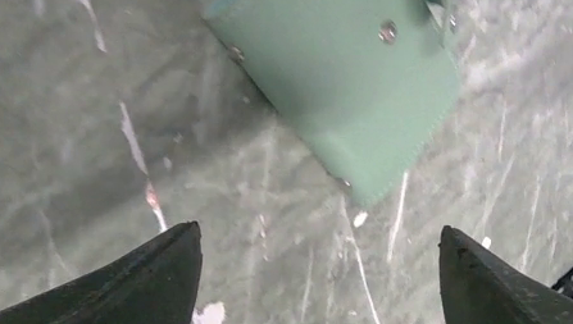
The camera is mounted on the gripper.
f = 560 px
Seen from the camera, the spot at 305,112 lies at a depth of 20.4 centimeters.
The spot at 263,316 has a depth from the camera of 22.9 centimeters.
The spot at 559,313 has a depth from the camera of 8.3 centimeters.
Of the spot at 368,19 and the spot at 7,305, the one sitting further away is the spot at 368,19.
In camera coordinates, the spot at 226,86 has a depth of 19.9 centimeters.
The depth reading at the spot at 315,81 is 20.1 centimeters.
